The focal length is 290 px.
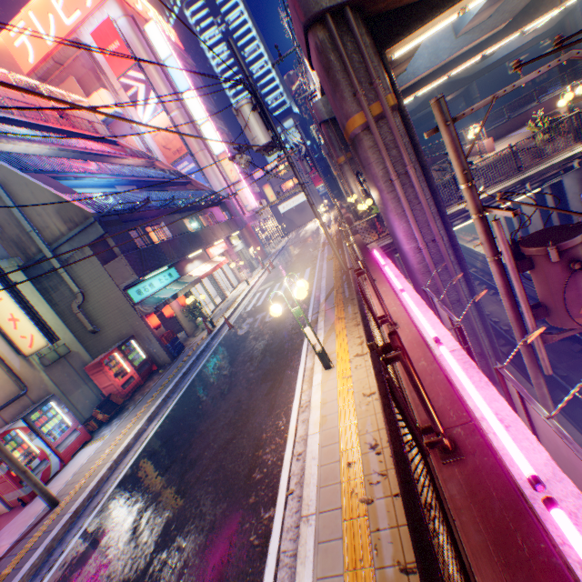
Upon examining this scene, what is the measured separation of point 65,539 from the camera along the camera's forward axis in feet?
20.9

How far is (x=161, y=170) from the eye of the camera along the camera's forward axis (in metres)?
25.4

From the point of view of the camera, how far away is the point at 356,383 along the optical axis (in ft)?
19.0

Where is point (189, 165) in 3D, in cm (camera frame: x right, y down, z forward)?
(-1081, -1333, 3102)

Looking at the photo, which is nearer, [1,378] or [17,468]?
[17,468]

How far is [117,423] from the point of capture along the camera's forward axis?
1060 cm

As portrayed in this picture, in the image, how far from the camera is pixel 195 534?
4789mm

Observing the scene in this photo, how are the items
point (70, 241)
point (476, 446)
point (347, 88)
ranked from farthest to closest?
point (70, 241), point (347, 88), point (476, 446)

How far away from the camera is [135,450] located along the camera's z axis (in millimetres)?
8438

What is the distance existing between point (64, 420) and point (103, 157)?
19.7 meters

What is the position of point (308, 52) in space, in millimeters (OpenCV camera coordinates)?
(624, -8395, 10234)

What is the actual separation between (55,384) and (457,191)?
18590mm

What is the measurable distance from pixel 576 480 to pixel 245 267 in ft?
85.0

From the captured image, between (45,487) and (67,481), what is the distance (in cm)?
114

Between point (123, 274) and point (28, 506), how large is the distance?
8.46m

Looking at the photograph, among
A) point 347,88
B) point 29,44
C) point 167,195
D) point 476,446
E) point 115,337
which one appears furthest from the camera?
point 29,44

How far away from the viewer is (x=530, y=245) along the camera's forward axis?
487 centimetres

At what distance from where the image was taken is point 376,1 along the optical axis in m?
8.23

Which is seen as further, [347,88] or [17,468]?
[347,88]

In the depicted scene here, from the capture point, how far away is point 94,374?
12.2m

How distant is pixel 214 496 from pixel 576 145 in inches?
699

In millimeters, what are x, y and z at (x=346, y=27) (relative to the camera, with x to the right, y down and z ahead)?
(1637, -7704, 8516)

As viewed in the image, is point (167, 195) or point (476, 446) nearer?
point (476, 446)
